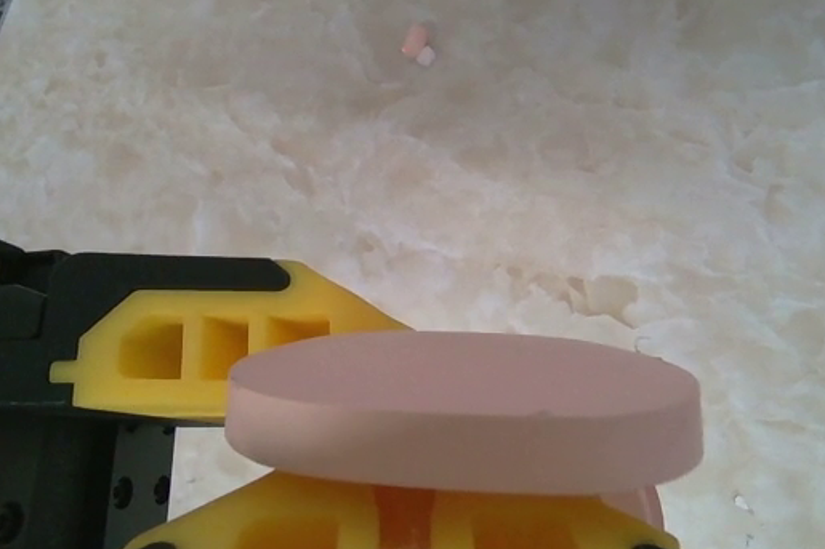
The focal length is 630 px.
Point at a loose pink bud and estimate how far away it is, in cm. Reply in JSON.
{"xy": [414, 44], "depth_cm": 41.9}
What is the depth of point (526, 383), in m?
0.072
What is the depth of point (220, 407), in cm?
10.1
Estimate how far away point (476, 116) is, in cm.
40.2
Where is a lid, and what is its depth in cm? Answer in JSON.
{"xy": [462, 407], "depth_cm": 6.5}
